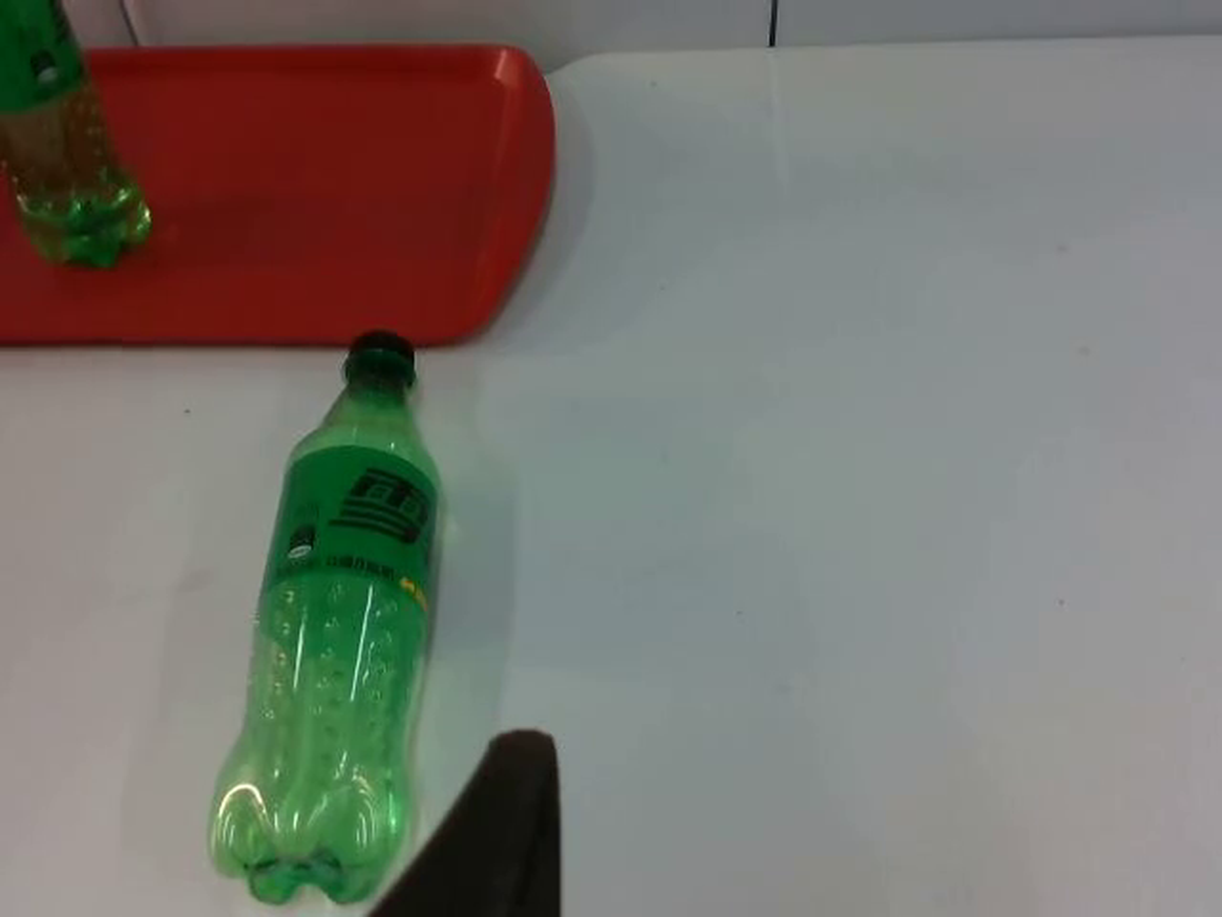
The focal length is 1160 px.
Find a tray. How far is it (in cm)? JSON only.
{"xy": [340, 191], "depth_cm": 64.8}
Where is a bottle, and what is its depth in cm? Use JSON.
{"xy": [312, 807], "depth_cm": 37.7}
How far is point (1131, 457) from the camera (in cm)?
51.4
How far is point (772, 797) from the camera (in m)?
0.42
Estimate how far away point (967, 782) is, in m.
0.42
